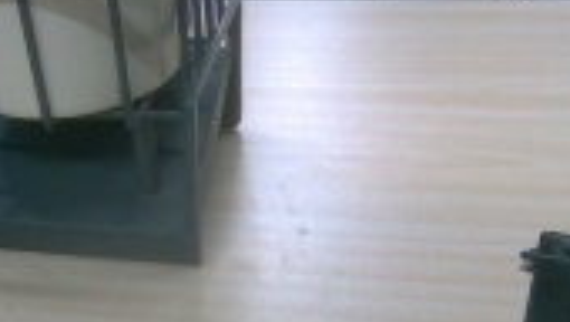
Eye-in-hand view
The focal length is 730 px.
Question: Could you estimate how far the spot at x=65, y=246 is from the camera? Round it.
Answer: Maybe 24 cm.

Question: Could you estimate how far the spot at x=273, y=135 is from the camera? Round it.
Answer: Maybe 32 cm.

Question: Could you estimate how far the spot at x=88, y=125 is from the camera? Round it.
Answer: Maybe 27 cm.

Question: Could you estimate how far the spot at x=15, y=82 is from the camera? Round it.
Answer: Maybe 22 cm.

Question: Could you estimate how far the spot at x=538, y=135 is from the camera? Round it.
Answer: Maybe 32 cm.

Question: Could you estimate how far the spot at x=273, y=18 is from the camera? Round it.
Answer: Maybe 44 cm.

